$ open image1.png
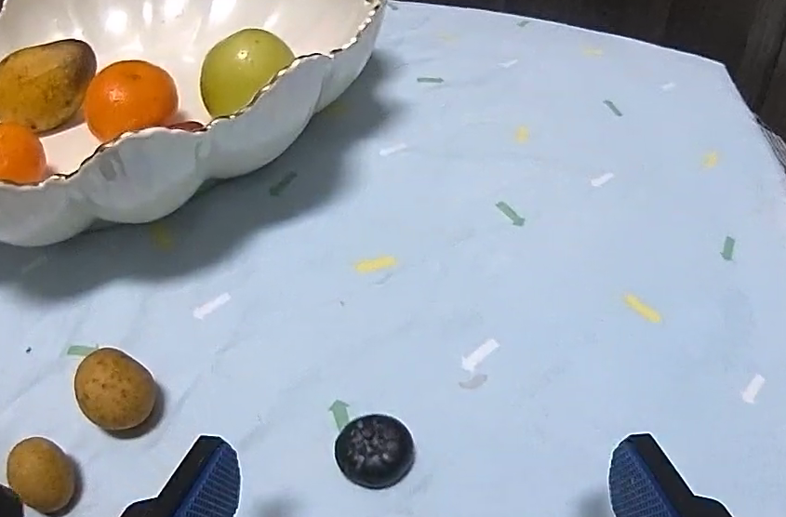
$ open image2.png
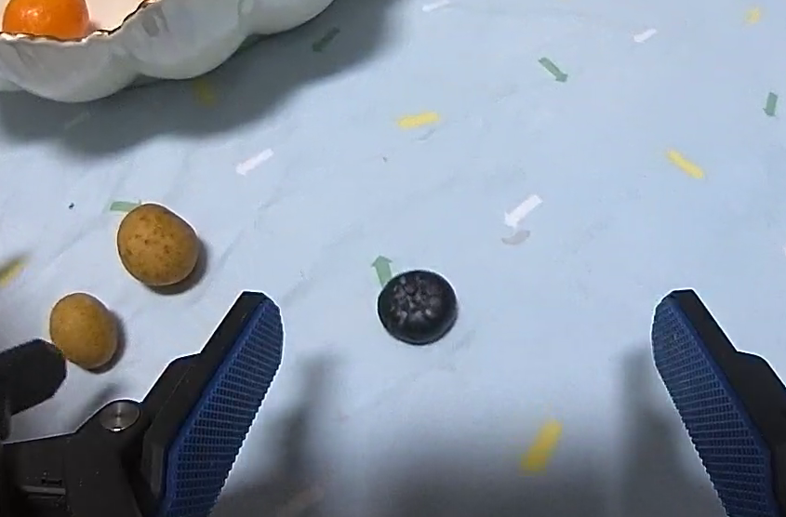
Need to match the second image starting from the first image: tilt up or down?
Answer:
Down.
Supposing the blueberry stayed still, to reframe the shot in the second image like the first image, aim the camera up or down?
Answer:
Up.
